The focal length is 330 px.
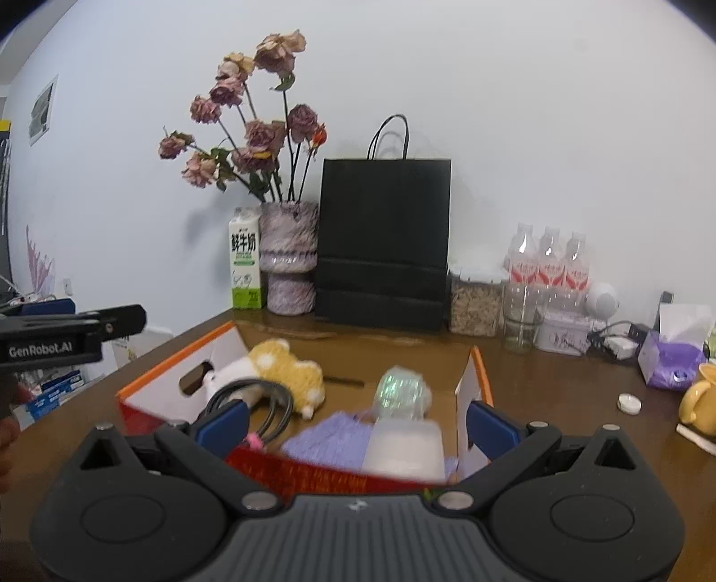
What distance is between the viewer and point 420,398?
31.0 cm

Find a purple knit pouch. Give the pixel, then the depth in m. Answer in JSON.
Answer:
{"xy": [332, 442], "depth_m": 0.300}

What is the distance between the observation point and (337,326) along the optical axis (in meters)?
0.654

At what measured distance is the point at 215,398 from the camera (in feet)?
1.000

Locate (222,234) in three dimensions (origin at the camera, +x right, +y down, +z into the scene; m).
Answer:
(-0.361, -0.157, 0.843)

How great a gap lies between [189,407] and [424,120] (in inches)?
26.53

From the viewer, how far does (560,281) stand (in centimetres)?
59.0

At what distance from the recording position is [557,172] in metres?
0.585

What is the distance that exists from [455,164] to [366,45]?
360 mm

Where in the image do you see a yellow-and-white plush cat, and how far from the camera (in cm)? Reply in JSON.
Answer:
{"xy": [287, 370], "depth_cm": 35.6}

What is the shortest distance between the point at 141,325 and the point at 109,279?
1.183 m

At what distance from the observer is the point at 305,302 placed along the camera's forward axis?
2.348ft

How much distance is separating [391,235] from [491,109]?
1.183 ft

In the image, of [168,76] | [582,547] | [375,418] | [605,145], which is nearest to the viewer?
[582,547]

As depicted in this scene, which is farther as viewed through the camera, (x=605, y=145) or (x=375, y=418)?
(x=605, y=145)

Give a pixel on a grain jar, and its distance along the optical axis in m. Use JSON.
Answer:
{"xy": [476, 298], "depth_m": 0.593}

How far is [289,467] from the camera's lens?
200 millimetres

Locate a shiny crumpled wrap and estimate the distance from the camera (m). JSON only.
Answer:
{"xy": [399, 392], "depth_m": 0.317}

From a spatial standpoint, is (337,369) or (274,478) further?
(337,369)

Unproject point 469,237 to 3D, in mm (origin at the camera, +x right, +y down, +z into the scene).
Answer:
(234, -115, 675)

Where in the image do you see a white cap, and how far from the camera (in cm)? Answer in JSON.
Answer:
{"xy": [628, 402], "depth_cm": 34.2}

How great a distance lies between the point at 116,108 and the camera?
0.867m

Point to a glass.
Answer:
(521,320)
